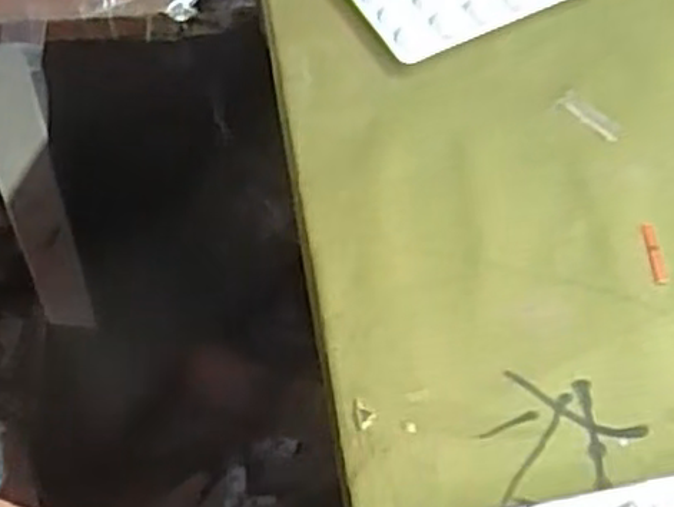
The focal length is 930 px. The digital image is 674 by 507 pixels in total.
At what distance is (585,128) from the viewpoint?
0.325 m

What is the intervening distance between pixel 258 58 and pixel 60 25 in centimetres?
51.1

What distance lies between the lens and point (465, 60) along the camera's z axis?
340 mm

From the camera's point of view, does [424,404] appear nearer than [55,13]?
Yes

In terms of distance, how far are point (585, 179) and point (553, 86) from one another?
0.041 metres

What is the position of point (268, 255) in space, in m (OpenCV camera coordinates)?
(-0.070, 0.002, 0.944)

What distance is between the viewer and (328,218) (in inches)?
11.88

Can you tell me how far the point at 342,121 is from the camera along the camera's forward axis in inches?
12.61

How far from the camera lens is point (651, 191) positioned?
12.40 inches

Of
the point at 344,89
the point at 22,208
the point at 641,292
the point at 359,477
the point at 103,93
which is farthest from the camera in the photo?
the point at 103,93

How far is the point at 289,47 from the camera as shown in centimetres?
33.5

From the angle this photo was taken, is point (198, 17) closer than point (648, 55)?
No

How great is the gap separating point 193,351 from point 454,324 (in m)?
0.679

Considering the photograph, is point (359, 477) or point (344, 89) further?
point (344, 89)

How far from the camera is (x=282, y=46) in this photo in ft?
1.105

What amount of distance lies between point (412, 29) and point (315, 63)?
0.039 metres

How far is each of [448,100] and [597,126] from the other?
0.052 m

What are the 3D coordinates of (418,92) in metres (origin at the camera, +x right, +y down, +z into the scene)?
(0.029, -0.058, 0.332)

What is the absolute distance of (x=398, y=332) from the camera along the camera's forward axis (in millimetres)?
282

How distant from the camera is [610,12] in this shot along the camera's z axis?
355mm

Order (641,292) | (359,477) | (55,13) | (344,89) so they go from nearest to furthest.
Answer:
(359,477) → (641,292) → (344,89) → (55,13)

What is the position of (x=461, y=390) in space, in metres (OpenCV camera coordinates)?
(0.036, 0.039, 0.275)

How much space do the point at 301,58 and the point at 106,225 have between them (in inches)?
26.64
